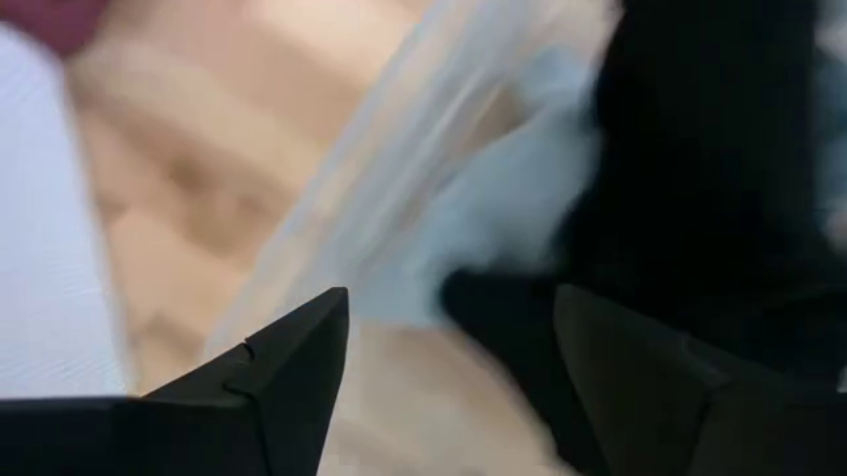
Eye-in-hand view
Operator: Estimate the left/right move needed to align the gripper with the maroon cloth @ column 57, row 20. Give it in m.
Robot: 0.204 metres left
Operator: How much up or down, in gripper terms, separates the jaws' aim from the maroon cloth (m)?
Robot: 0.084 metres up
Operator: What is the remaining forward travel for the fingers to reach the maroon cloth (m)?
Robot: 0.157 metres
